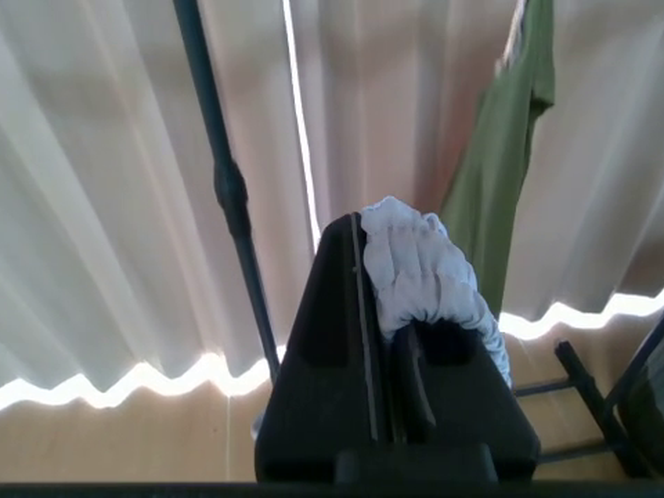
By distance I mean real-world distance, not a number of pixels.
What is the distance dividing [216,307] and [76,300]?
271 mm

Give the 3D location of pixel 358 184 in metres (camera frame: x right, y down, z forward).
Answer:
(0.048, -0.113, 0.788)

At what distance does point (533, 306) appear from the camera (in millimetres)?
1092

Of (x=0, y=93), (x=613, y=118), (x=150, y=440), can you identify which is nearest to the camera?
(x=0, y=93)

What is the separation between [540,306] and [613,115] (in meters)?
0.507

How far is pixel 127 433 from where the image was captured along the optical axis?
1.034 meters

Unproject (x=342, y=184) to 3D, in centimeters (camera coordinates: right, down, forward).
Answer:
(1.9, -11.0, 77.1)

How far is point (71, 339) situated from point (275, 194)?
1.925ft

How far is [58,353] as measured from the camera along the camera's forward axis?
99.6 centimetres

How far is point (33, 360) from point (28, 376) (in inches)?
2.94

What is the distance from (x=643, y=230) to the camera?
0.947 meters

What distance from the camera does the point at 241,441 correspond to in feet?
3.308

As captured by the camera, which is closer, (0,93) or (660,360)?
(0,93)

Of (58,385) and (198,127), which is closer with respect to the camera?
(198,127)

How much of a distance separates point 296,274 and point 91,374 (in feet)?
1.905

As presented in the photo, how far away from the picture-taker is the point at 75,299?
884mm

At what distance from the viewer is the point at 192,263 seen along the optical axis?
0.847m

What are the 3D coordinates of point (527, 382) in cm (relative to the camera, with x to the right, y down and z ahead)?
(47.1, 32.1, 106.7)

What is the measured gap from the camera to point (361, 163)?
0.760 metres

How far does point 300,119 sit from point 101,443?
2.873 ft

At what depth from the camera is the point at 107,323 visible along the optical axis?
94.8 cm

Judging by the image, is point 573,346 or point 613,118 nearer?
point 613,118

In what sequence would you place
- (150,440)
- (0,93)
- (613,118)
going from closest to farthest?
(0,93), (613,118), (150,440)
